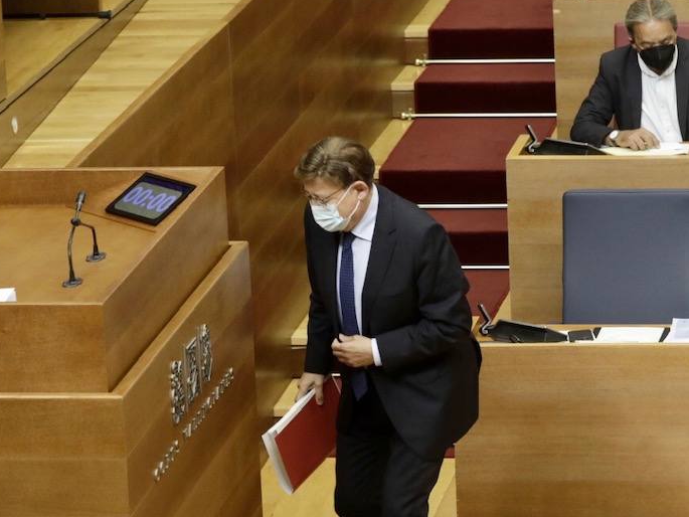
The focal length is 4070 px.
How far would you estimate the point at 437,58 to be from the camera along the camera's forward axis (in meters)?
13.0

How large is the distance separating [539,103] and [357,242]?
5514 mm

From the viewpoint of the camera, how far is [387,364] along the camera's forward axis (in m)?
6.85

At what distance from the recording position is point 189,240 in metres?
6.03

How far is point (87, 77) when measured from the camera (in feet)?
36.3

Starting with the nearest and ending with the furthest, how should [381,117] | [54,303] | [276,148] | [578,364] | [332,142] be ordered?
[54,303] → [332,142] → [578,364] → [276,148] → [381,117]

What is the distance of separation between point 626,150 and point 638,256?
1.97 feet

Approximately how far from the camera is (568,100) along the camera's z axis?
446 inches

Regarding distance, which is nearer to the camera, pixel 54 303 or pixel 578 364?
pixel 54 303

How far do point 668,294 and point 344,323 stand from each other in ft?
7.55

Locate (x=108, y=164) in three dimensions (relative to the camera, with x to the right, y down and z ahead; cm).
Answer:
(-45, -18, 769)

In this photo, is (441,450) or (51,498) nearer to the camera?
(51,498)

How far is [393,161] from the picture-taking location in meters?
11.8

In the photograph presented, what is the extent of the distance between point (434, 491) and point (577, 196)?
32.0 inches

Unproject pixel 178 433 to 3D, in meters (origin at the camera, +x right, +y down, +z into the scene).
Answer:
(-0.23, 0.25, 5.72)

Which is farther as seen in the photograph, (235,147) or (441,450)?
(235,147)

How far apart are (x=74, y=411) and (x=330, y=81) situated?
618 cm

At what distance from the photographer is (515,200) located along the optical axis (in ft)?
31.9

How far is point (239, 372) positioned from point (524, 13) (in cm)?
670

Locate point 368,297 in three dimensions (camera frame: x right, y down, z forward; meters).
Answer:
(0.04, 0.07, 6.93)

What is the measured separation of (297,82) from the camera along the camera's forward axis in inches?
421

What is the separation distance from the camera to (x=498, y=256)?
11.2 metres

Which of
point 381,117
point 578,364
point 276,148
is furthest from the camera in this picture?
point 381,117
